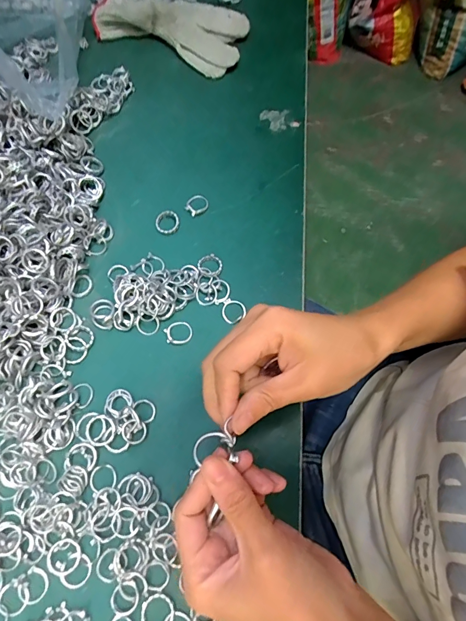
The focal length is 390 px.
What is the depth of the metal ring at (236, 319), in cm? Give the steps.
Opposite edges: (233, 299), (233, 325)
Actual size ≈ 2.3 cm
Size in the image = 325 - 299 = 26 px
Distance = focal length × actual size / size in the image = 390 × 2.3 / 26 = 34.5 cm
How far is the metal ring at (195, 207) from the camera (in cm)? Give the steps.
Opposite edges: (189, 213), (205, 197)
Actual size ≈ 2.4 cm
Size in the image = √((205 - 189)² + (213 - 197)²) = 23 px
Distance = focal length × actual size / size in the image = 390 × 2.4 / 23 = 40.7 cm
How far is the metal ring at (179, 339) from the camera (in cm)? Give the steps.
Opposite edges: (163, 331), (193, 331)
Actual size ≈ 2.7 cm
Size in the image = 193 - 163 = 30 px
Distance = focal length × actual size / size in the image = 390 × 2.7 / 30 = 35.1 cm
